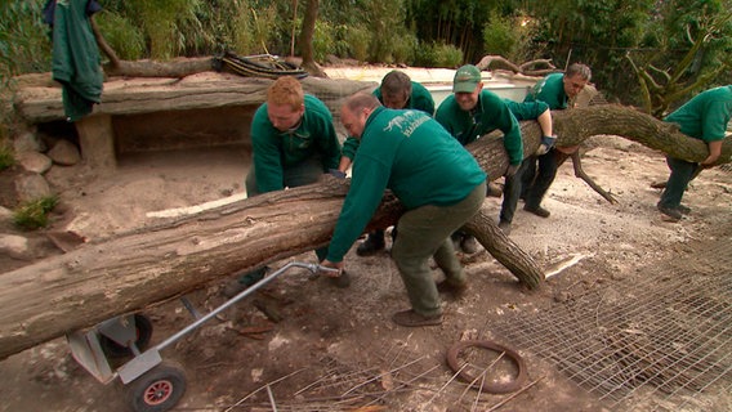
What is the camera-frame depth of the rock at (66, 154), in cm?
488.3
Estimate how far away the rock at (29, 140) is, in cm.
479.7
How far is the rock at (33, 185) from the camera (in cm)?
442.2
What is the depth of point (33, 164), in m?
4.684
